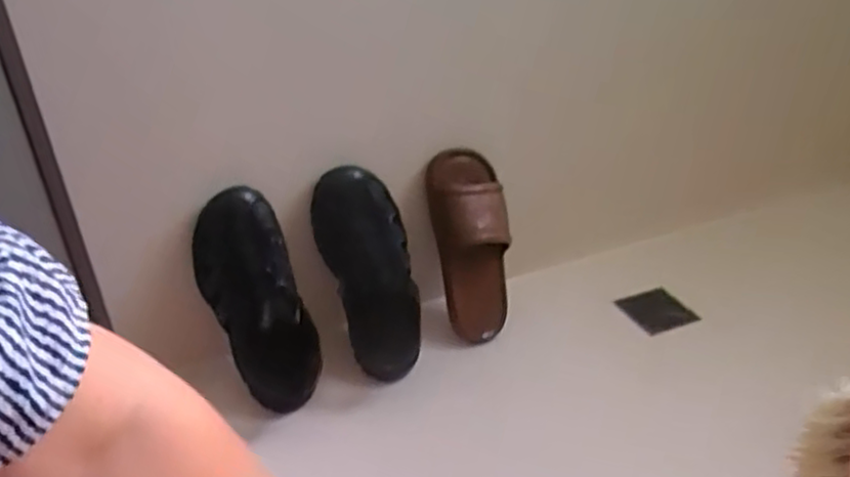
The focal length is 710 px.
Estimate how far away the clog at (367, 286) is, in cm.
97.3
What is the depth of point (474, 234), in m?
1.00
